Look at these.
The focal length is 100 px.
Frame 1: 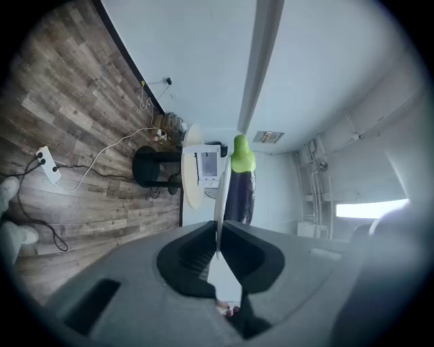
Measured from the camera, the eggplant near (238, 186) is 118mm away.
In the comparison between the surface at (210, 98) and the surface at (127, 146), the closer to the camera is the surface at (127, 146).
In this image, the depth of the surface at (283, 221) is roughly 2202mm.
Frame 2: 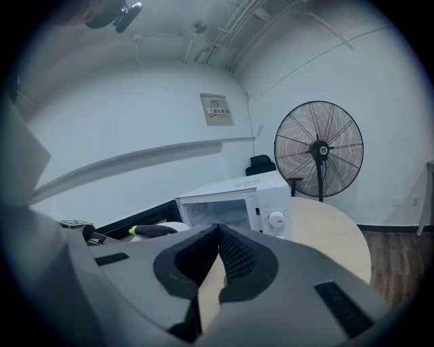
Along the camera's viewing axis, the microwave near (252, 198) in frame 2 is 282mm out.
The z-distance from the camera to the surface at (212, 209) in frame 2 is 641mm.
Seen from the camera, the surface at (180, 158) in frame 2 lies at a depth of 1223mm.
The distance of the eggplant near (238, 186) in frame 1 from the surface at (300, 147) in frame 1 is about 3032mm.
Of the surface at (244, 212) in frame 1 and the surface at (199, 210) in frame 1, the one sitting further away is the surface at (199, 210) in frame 1.
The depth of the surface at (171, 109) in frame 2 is 1081mm.
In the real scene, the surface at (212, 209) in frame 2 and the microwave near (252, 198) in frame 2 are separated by 417mm, point to point.
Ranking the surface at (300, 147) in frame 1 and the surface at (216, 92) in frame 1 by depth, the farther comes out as the surface at (300, 147) in frame 1.
